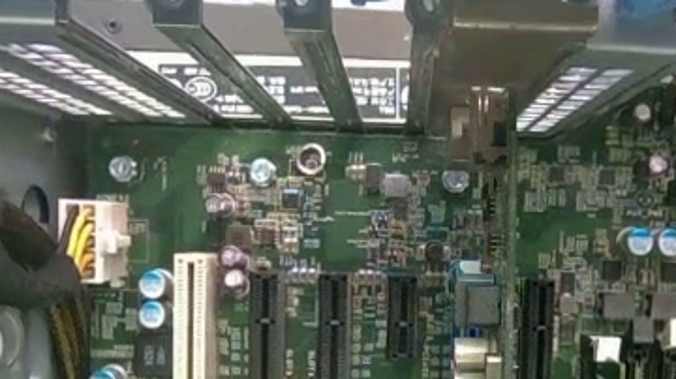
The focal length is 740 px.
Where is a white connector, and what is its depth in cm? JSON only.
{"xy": [106, 241], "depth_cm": 20.3}
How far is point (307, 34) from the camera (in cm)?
11.9
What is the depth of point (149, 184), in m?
0.222
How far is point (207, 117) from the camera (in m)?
0.209
